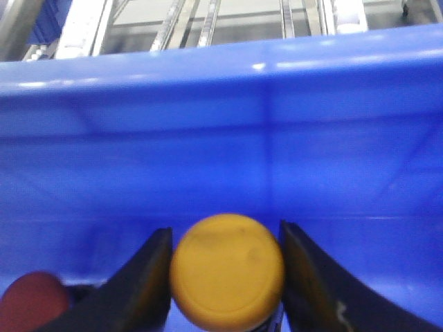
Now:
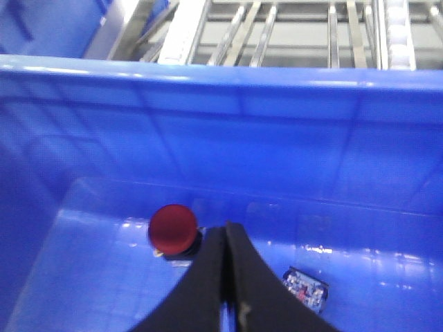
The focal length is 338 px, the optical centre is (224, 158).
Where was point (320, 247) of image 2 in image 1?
hidden
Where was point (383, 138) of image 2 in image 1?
[318, 142]
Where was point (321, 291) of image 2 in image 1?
out of view
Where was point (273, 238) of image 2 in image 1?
hidden
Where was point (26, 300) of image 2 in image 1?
out of view
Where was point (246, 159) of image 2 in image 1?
[141, 185]
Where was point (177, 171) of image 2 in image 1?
[63, 205]
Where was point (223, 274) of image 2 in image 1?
on the gripper
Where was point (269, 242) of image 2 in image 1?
hidden
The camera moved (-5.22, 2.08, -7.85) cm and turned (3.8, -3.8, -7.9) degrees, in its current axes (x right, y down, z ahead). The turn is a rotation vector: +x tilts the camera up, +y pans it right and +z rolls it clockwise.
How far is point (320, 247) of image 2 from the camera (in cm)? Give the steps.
Same point in image 1: hidden, so can't triangulate
Depth by eye ≈ 29.0 cm
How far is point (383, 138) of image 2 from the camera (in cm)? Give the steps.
Same point in image 1: (318, 142)
Lens distortion: small
With the camera's turn undone = (318, 142) rotated by (-3.8, 3.8, 7.9) degrees = (342, 179)
Shift in x = 342 − 383 = -41 px
Pixels from centre = 342 − 224 = 118 px
Depth = (focal length × move right − pixels from centre × move ahead) ÷ shift = (338 × (-5.22) − 118 × (-7.85)) ÷ (-41) = (-1764.36 − (-926.3)) ÷ (-41) = -838.06 ÷ (-41) = 20.4 cm
